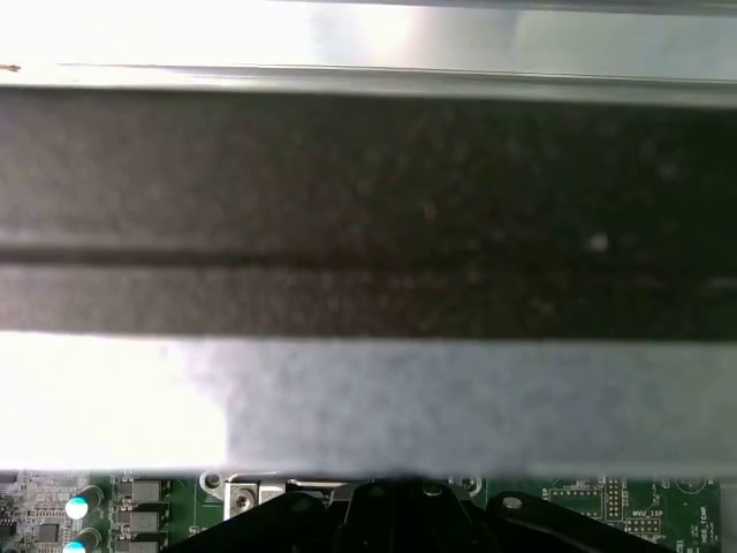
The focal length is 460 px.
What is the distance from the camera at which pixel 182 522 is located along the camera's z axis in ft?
0.541

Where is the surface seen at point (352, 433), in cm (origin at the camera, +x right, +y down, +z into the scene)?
(-0.4, 4.2, 12.6)

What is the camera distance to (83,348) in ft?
0.403

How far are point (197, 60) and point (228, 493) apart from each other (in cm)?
17.5

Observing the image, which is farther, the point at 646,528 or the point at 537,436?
the point at 646,528

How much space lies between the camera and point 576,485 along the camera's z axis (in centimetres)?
16.9

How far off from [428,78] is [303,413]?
0.496ft

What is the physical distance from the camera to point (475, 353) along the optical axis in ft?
0.415

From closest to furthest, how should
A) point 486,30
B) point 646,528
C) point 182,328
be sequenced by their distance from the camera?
point 182,328 → point 646,528 → point 486,30

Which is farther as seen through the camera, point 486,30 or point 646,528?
point 486,30

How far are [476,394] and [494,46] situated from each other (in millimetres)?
156

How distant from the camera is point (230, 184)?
13.0 centimetres

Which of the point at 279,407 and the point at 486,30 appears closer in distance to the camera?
the point at 279,407

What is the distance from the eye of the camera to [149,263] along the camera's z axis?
127 mm

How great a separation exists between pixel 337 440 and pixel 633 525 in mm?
126

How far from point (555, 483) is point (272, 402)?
0.375 feet

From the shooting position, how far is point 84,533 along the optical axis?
160mm

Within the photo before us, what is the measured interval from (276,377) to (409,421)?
3.8 centimetres

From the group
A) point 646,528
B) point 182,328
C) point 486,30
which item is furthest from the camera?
point 486,30

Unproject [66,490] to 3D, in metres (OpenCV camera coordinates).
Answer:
(-0.111, 0.076, 0.165)

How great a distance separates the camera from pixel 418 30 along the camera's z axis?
198mm

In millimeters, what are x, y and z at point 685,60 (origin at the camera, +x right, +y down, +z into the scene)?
(141, -99, 200)

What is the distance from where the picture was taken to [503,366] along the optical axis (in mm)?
127
